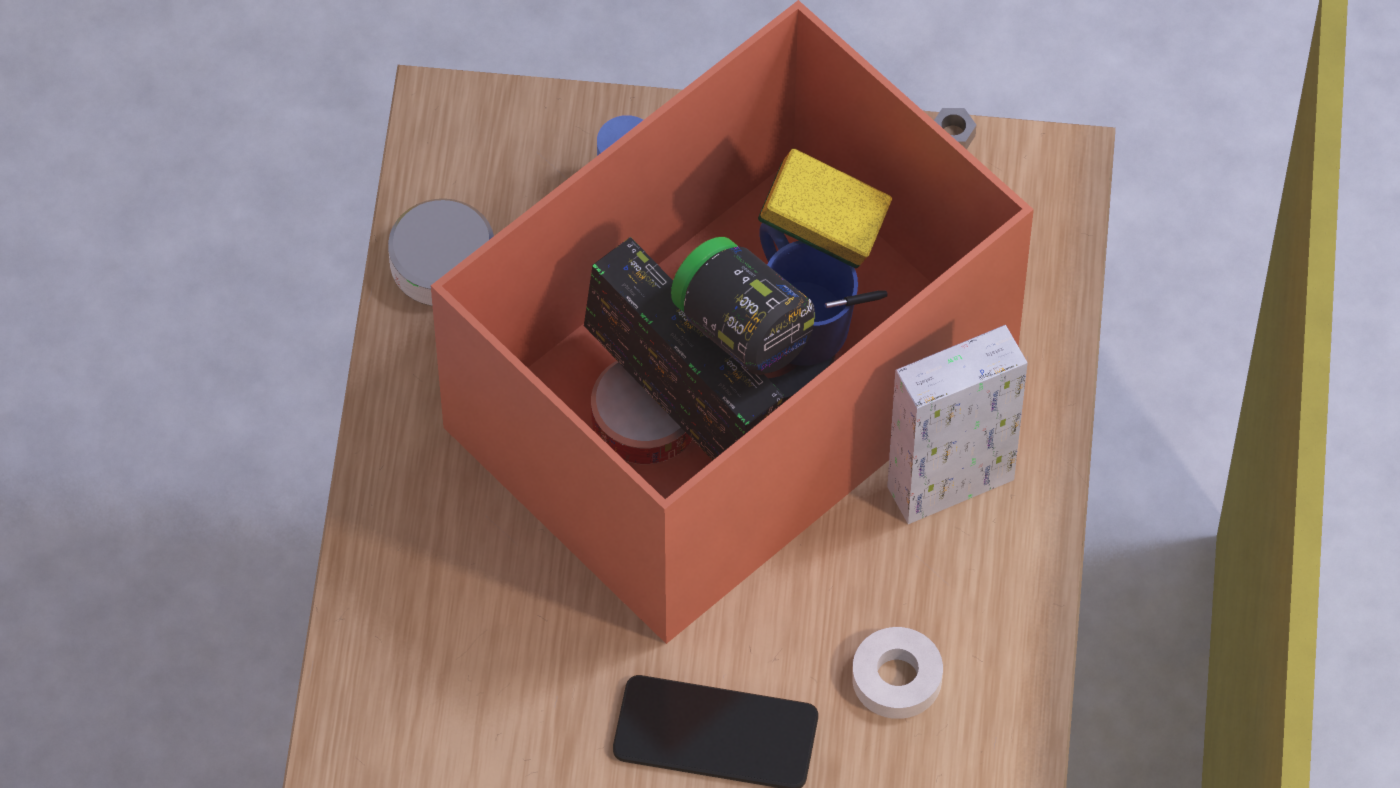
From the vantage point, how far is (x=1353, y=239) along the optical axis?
16.053 ft

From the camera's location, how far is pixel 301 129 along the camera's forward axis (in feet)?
16.26

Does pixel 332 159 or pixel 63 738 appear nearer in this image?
pixel 63 738

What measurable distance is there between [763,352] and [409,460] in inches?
13.26

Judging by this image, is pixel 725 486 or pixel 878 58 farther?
pixel 878 58

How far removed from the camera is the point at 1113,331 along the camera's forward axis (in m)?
4.84

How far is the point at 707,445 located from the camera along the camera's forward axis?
3.92 m

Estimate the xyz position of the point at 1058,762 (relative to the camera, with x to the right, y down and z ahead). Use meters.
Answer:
(0.273, 0.281, 3.838)

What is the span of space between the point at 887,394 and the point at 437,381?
0.38m

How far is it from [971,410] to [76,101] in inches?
56.85

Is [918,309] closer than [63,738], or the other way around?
[918,309]

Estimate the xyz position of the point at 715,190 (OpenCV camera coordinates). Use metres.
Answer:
(0.012, -0.163, 4.034)

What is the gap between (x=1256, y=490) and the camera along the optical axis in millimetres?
4185

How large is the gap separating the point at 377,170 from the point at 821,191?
43.39 inches

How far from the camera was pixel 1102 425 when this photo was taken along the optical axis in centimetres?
479.1

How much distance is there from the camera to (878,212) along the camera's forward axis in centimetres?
391.8

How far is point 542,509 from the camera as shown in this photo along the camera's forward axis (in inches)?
154.21
